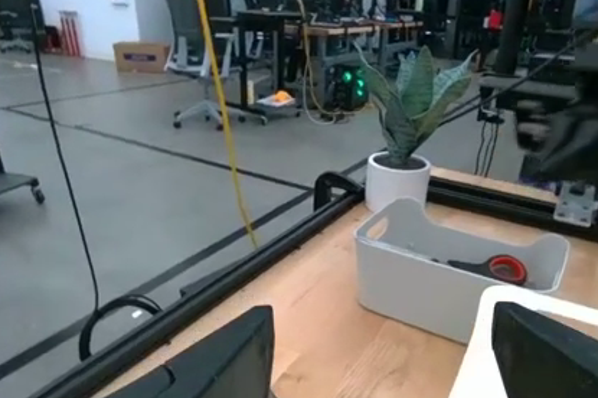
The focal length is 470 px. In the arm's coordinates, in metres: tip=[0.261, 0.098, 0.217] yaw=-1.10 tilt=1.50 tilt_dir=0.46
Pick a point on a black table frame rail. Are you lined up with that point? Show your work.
Black table frame rail: pixel (68, 391)
Where the gripper would land, going straight down: below the picture
Error right in the picture: about -0.206 m
Error up in the picture: about 0.188 m
Picture right, in the arm's axes = (cos(yaw), sin(yaw)) = (cos(-1.10), sin(-1.10)) = (0.454, -0.891)
Picture up, in the arm's axes = (-sin(yaw), cos(yaw)) = (0.891, 0.454)
Move = error right * picture right + error up * picture up = -0.206 * (0.454, -0.891) + 0.188 * (0.891, 0.454) = (0.074, 0.269) m
Target = tip + move = (0.261, 0.098) + (0.074, 0.269) = (0.335, 0.367) m
Length of the move = sqrt(0.074^2 + 0.269^2) = 0.279 m
Lined up (within 0.02 m)? 0.279 >= 0.02, so no
